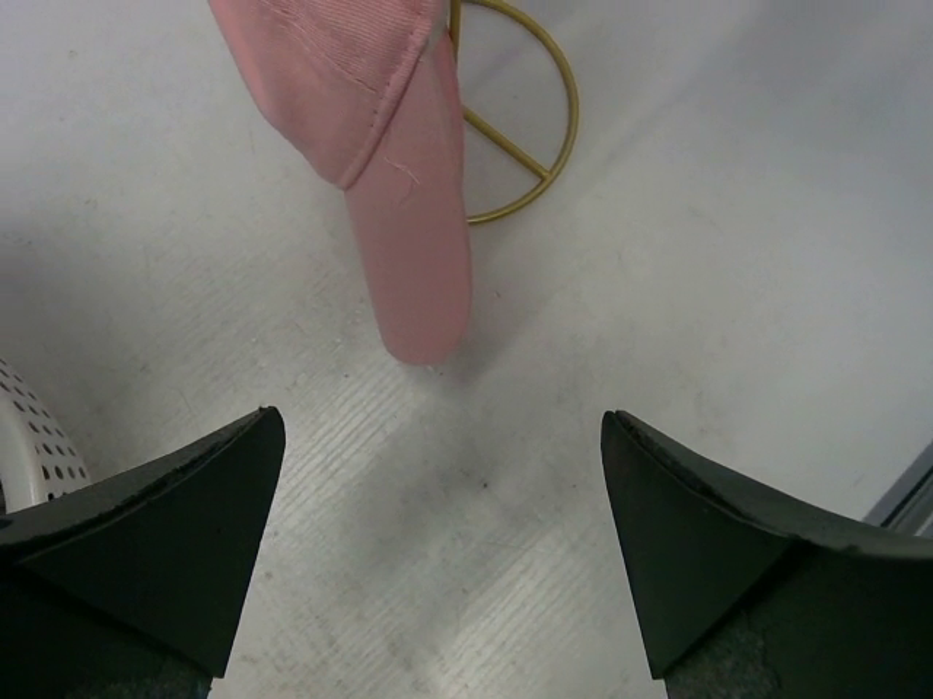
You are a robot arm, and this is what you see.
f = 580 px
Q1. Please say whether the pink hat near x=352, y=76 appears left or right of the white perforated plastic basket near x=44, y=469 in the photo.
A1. right

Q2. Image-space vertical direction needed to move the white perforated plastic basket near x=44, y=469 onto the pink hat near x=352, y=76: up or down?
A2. up

